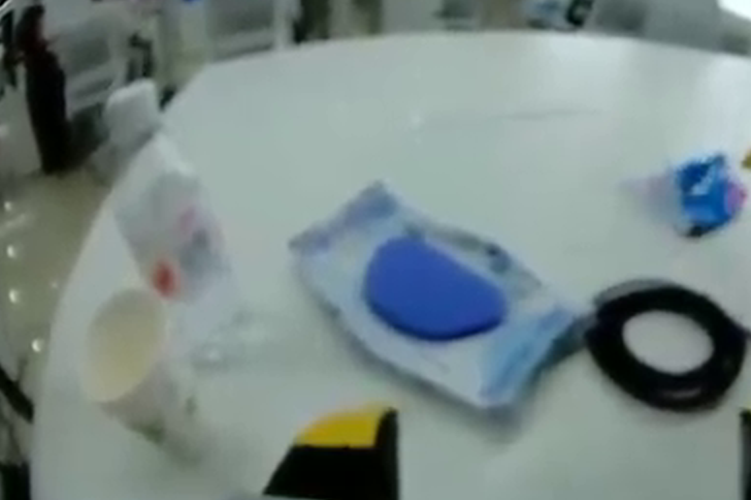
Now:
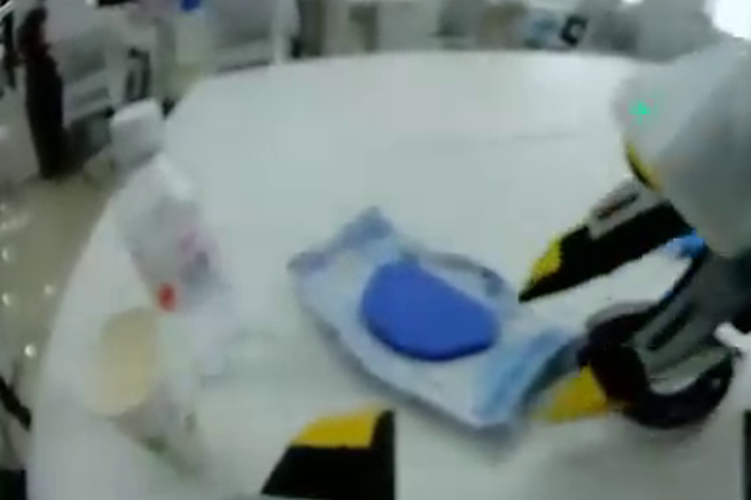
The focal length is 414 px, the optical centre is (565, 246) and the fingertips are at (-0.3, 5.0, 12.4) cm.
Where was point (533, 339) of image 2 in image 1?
[540, 317]
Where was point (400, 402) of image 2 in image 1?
[404, 384]
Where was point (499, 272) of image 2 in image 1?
[505, 248]
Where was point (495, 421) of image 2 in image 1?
[502, 402]
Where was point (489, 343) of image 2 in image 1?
[496, 322]
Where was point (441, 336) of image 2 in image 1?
[446, 314]
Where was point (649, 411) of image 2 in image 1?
[658, 394]
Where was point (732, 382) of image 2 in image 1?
[744, 362]
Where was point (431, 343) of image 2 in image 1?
[436, 322]
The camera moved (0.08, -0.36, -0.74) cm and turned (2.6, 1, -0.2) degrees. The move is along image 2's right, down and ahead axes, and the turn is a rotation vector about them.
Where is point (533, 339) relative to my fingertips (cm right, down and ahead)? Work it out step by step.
Same point in image 1: (540, 317)
Lens distortion: small
Without the rotation = (540, 317) rotated by (-2.6, -1, 0.2) degrees = (532, 337)
Parallax in y = 337 − 339 = -2 px, too small to triangulate
Depth by eye ≈ 26.6 cm
Right of the camera ≈ -2.1 cm
Down from the camera ≈ 6.2 cm
Offset = (right, down, depth) − fingertips = (-2.1, 6.2, 26.6) − (-0.3, 5.0, 12.4) = (-1.8, 1.2, 14.2) cm
Between the fingers? no
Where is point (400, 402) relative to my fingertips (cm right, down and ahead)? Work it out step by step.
Same point in image 1: (404, 384)
Lens distortion: too large to triangulate
Depth by eye ≈ 21.9 cm
Right of the camera ≈ -9.8 cm
Down from the camera ≈ 9.3 cm
Offset = (right, down, depth) − fingertips = (-9.8, 9.3, 21.9) − (-0.3, 5.0, 12.4) = (-9.5, 4.3, 9.5) cm
Between the fingers? no
